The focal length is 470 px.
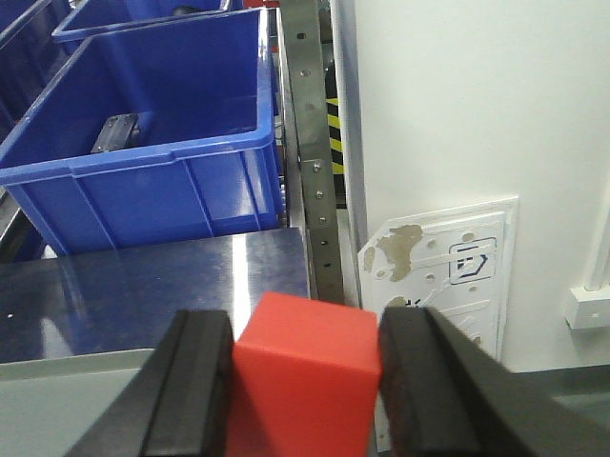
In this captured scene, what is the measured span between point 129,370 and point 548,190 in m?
0.79

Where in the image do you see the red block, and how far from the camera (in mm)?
(303, 376), 93 mm

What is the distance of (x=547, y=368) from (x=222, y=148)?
1027 mm

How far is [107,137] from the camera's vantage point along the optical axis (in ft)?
2.76

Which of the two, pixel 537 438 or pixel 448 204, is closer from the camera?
pixel 537 438

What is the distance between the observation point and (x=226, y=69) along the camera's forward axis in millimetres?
978

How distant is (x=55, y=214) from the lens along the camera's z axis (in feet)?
2.06

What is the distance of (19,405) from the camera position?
0.45 meters

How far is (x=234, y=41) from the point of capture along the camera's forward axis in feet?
3.12

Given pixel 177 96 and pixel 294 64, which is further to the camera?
pixel 177 96

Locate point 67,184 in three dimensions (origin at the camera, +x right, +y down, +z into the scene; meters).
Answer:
(-0.301, -0.030, 0.595)

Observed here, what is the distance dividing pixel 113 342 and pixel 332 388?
485mm

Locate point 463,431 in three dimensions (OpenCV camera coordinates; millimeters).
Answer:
(24, 34, 73)

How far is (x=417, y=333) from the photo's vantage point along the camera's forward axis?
0.10m

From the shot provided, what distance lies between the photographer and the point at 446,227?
0.92 m

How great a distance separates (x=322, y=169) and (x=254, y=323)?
2.200ft

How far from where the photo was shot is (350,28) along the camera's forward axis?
0.79 m

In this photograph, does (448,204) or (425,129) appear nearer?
(425,129)
